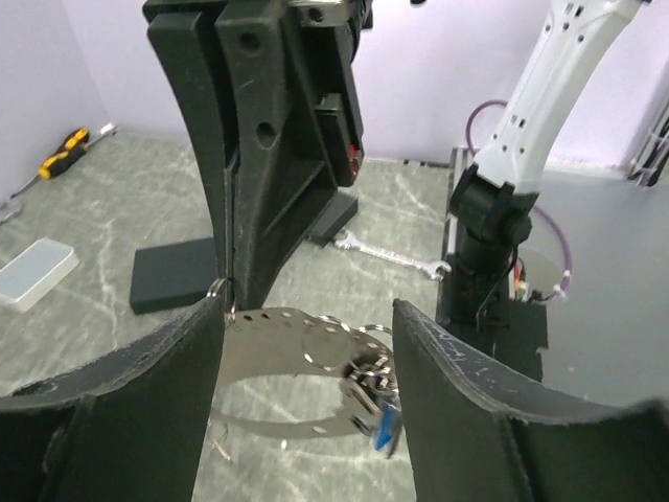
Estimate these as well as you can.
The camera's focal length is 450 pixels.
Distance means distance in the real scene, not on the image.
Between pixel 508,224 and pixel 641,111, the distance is 399 mm.
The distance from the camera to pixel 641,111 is 704 mm.
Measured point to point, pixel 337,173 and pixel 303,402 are 324 mm apart.
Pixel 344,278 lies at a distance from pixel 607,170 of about 498 mm.
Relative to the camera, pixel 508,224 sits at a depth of 497 mm.
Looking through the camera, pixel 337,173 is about 224 mm away.
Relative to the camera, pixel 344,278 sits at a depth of 602 mm.
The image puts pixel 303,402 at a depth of 478 mm.
